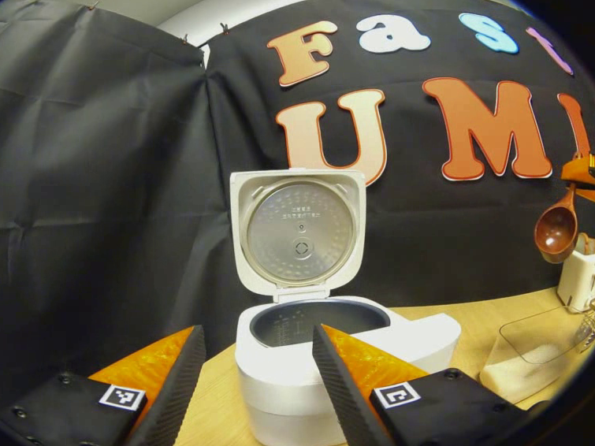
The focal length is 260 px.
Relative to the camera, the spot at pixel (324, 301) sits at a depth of 450 mm.
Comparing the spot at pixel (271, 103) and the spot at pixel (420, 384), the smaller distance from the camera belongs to the spot at pixel (420, 384).
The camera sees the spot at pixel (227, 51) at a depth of 894 mm.
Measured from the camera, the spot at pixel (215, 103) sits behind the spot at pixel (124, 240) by 349 mm.
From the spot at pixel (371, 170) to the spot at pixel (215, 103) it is 732 mm.
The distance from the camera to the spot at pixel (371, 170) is 616 mm.
